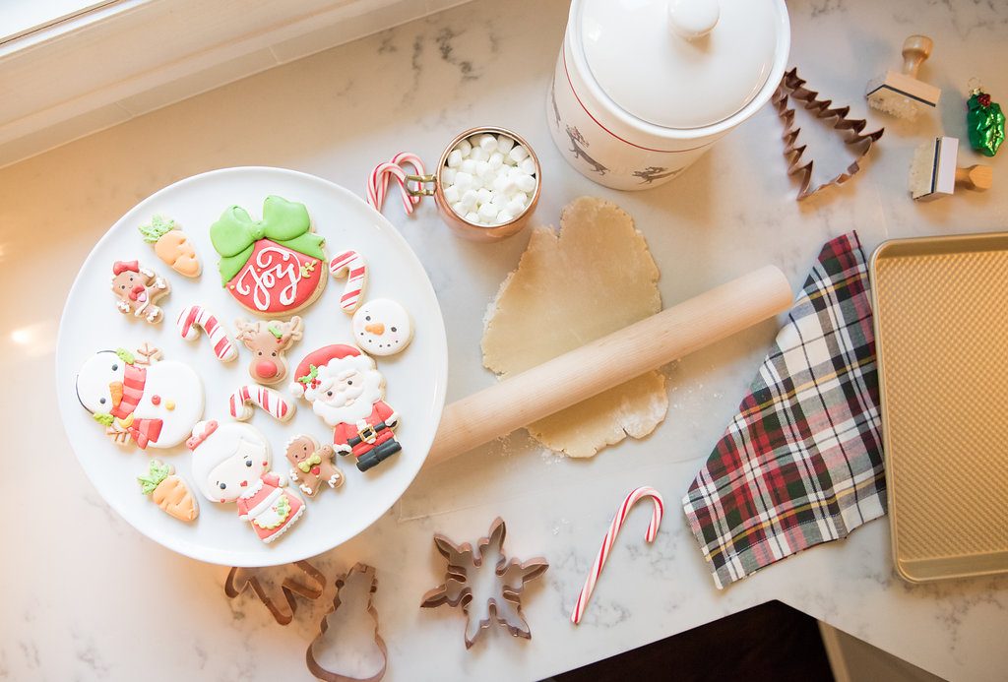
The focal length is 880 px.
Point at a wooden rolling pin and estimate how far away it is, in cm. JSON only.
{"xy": [610, 363], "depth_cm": 73.8}
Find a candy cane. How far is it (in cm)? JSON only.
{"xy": [613, 539], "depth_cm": 78.6}
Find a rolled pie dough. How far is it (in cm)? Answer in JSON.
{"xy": [577, 315], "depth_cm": 79.7}
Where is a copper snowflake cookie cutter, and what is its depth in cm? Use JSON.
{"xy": [504, 576], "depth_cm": 76.9}
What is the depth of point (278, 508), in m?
0.658
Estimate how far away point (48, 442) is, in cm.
77.0
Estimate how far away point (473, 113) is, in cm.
81.5
